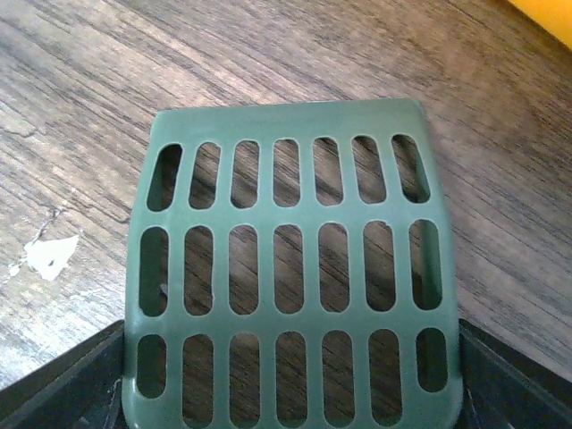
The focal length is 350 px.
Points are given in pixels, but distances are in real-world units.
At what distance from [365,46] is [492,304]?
9.0 cm

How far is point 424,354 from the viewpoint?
95 mm

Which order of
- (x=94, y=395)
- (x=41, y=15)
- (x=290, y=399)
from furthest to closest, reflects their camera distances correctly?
(x=41, y=15) > (x=290, y=399) > (x=94, y=395)

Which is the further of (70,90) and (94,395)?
(70,90)

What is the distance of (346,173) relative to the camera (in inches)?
3.82

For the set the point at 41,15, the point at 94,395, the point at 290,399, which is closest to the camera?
the point at 94,395

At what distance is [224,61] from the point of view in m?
0.12

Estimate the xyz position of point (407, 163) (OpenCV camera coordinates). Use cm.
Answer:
(3.9, -1.6, 10.8)

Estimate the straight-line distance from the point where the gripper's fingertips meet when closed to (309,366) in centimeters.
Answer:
1.2

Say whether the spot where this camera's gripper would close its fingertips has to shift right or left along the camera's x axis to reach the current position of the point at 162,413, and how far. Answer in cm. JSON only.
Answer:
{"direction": "left", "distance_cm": 3.0}

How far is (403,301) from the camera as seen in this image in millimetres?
87

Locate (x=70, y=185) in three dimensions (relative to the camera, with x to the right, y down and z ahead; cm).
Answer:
(-6.9, -0.9, 11.2)

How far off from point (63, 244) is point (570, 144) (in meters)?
0.16

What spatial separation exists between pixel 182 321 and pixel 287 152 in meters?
0.06

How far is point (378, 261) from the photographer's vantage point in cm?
10.5

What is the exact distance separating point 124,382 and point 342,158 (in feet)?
0.27

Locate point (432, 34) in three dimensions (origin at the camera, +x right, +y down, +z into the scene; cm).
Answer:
(4.9, -6.0, 11.5)

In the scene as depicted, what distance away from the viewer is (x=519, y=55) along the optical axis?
0.11 meters

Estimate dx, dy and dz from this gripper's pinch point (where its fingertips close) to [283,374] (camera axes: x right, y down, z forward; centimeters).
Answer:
(-0.2, 1.2, 0.6)

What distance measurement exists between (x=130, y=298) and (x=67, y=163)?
0.182 ft

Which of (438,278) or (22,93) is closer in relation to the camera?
(438,278)

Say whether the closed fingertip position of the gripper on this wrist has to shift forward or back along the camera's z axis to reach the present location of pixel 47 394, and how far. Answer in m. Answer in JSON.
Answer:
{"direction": "back", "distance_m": 0.034}

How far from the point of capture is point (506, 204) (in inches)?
4.19

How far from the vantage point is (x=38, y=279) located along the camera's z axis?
0.11 metres

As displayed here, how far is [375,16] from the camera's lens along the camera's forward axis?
0.382 feet

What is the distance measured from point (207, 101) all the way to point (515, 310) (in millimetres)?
115

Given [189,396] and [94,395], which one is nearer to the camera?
[94,395]
